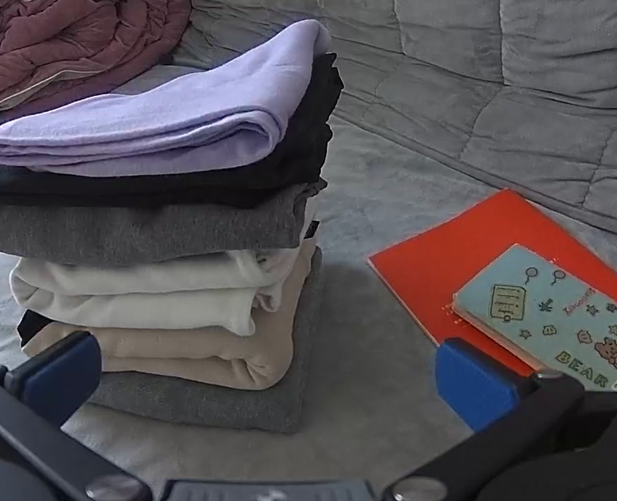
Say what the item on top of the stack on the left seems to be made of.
Soft fabric
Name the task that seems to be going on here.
Stacking or handling folded clothes
the depth at the little notebook at x=566, y=317? A rough figure will do.
About 34 centimetres.
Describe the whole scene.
A stack of folded clothes in lavender, black, grey, white and beige sits on a grey fabric surface, with two gripper fingers with blue pads in the foreground. To the right, a light blue notebook with cartoon drawings lies on top of a larger red book or folder. A bunched-up mauve quilted item is in the upper left, and grey quilted upholstery is behind.
